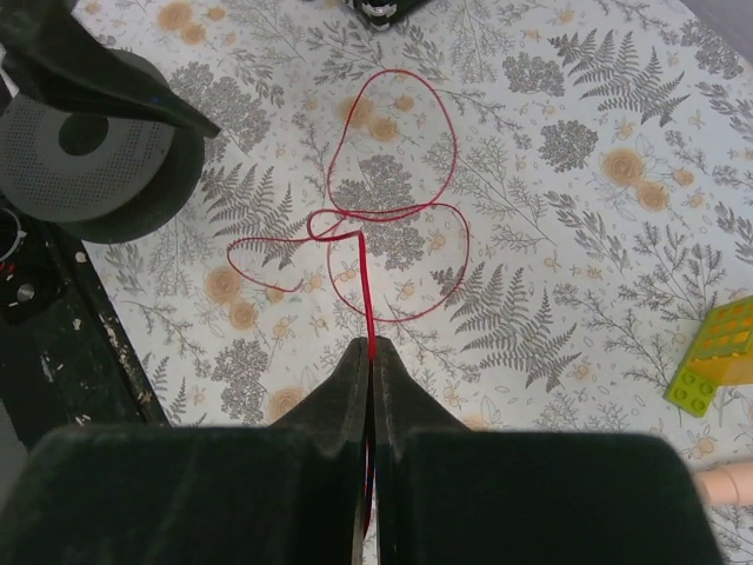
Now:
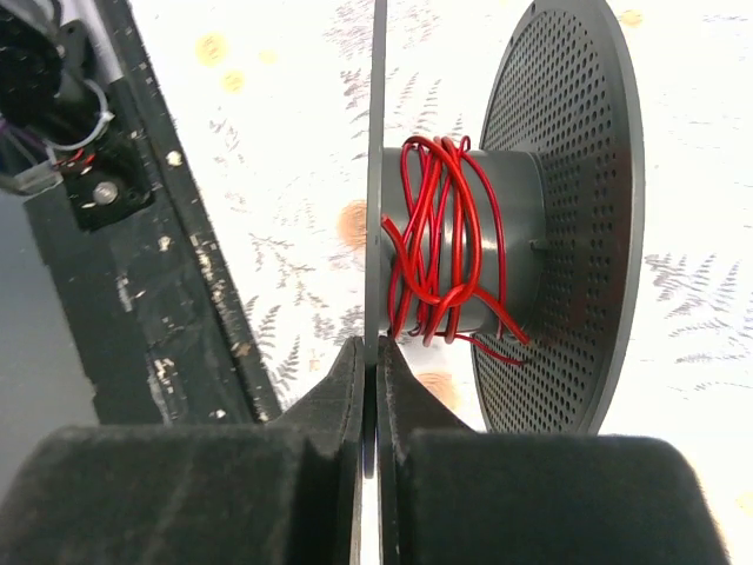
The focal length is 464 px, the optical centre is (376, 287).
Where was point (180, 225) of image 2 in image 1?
[88, 308]
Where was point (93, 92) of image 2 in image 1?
[11, 216]
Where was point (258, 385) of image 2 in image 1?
[159, 423]
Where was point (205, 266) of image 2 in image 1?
[112, 337]
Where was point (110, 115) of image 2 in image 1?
[23, 233]
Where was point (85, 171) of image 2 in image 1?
[8, 278]
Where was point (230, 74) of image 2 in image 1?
hidden
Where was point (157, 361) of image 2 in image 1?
[77, 418]
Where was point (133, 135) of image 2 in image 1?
[46, 244]
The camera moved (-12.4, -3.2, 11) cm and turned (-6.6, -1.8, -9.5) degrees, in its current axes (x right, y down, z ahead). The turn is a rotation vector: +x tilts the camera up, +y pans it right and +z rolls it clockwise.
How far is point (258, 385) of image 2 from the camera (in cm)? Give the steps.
Same point in image 1: (159, 423)
Lens distortion: small
Without the rotation = (159, 423) rotated by (6.6, 1.8, 9.5) degrees = (167, 331)
Shift in x = 167 - 258 = -91 px
Pixels from centre = 167 - 376 = -209 px
Depth = (focal length · move right - pixels from centre · move ahead) / shift = (464 · (-12.4) - (-209) · 11) / (-91) = (-5753.6 - (-2299)) / (-91) = -3454.6 / (-91) = 38.0 cm
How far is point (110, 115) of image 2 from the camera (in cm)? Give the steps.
Same point in image 1: (23, 233)
Lens distortion: small
Without the rotation = (23, 233) rotated by (6.6, 1.8, 9.5) degrees = (54, 123)
Shift in x = 54 - 110 = -56 px
Pixels from centre = 54 - 376 = -322 px
Depth = (focal length · move right - pixels from centre · move ahead) / shift = (464 · (-12.4) - (-322) · 11) / (-56) = (-5753.6 - (-3542)) / (-56) = -2211.6 / (-56) = 39.5 cm
